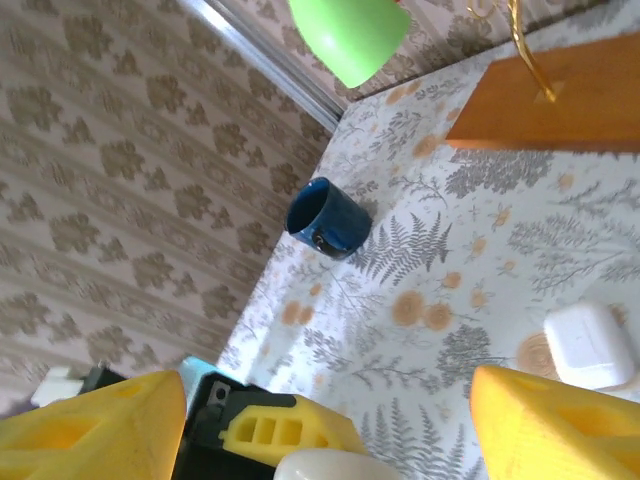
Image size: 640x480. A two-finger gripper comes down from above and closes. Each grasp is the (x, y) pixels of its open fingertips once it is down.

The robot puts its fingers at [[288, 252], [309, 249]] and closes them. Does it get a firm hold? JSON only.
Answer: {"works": false, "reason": "finger_hits_object"}

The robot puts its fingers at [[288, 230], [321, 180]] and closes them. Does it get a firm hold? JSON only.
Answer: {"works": false, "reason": "misses"}

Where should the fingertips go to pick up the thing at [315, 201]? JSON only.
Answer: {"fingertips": [[312, 251], [352, 194]]}

